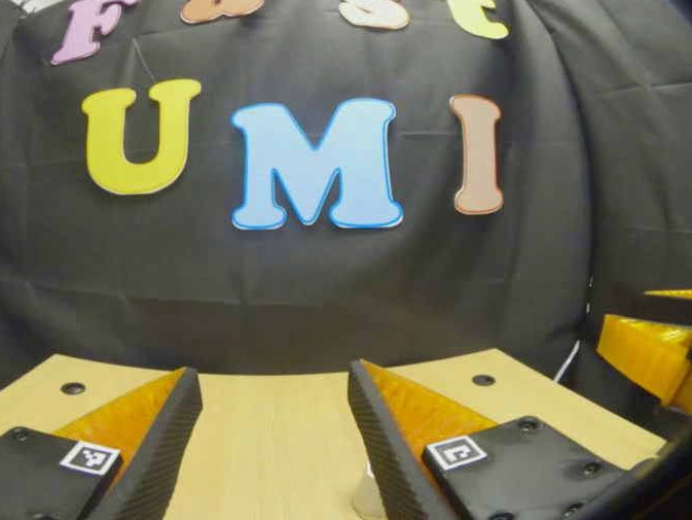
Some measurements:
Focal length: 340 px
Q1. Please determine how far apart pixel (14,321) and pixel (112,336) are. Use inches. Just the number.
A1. 11.6

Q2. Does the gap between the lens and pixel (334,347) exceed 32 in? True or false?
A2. false

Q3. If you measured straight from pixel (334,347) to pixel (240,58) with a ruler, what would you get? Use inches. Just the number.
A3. 25.5

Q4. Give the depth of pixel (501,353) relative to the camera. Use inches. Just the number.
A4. 27.6

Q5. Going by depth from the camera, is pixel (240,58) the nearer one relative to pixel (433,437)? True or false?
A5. false

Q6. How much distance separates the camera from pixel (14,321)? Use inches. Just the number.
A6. 18.2

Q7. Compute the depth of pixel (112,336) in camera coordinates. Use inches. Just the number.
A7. 21.1

